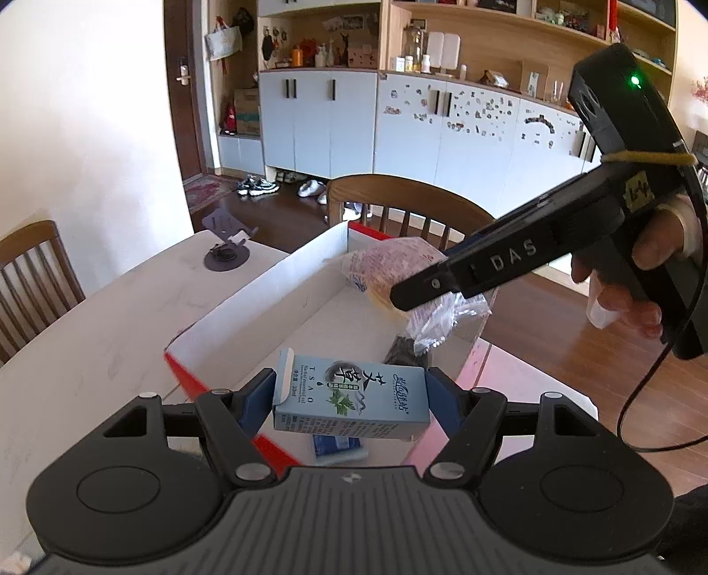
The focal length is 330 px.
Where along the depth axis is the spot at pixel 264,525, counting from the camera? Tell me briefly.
4.5 cm or so.
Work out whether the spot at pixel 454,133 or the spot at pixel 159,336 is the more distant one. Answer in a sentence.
The spot at pixel 454,133 sits farther back.
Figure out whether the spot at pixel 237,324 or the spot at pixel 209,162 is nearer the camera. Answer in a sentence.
The spot at pixel 237,324 is nearer.
